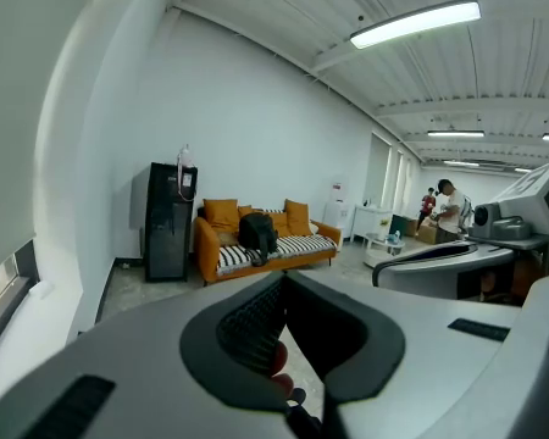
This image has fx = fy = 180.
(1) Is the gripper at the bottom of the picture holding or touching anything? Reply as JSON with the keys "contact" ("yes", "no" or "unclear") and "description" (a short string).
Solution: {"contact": "unclear", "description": "round red objects are visible between the jaws, but contact can't be confirmed"}
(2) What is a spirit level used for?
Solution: Checking whether a surface is level or upright
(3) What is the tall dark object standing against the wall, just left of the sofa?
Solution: A black cabinet with a glass-like door
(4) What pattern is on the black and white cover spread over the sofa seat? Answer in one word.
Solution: Striped
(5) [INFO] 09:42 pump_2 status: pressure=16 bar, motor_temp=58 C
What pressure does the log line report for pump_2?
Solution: The log line reports a pressure of 16 bar.
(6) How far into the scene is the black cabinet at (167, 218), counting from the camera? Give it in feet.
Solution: ~4.6 ft
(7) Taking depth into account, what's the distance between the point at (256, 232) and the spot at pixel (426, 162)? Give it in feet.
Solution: ~18.7 ft
